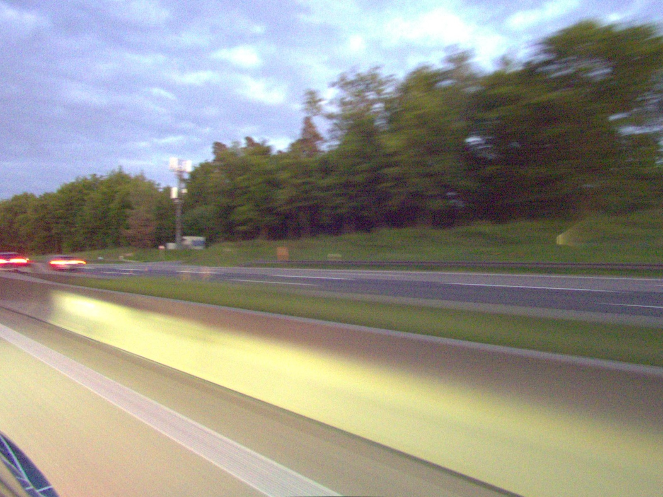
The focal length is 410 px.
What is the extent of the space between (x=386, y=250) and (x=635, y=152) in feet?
66.1

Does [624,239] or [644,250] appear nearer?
[644,250]

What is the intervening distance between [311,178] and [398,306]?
38.1 m

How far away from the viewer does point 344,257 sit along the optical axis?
39.4m

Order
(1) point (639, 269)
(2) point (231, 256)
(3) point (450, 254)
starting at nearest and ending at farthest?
(1) point (639, 269)
(3) point (450, 254)
(2) point (231, 256)

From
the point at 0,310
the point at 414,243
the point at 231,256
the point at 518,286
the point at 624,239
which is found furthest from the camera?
the point at 231,256

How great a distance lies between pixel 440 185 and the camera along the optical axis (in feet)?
136

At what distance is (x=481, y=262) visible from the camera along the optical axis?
2854cm

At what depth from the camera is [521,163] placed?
3794cm

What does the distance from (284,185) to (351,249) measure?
12903mm

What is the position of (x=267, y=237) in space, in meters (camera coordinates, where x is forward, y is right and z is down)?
(59.88, -9.26, -1.48)

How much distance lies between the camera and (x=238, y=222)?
56.4m

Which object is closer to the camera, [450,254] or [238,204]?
[450,254]

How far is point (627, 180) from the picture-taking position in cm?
2914

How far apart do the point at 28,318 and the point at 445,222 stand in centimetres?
4405

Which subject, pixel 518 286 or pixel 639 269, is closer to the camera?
pixel 518 286

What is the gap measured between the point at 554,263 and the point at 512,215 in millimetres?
16352

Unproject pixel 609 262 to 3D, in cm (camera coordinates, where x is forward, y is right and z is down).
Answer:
(2342, 1594, 78)

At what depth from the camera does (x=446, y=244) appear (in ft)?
116

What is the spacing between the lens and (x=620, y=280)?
19.8 m

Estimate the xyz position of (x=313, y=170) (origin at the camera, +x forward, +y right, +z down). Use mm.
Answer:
(47274, -2071, -8618)

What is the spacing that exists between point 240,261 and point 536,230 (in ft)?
105

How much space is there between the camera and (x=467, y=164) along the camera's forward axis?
132 feet
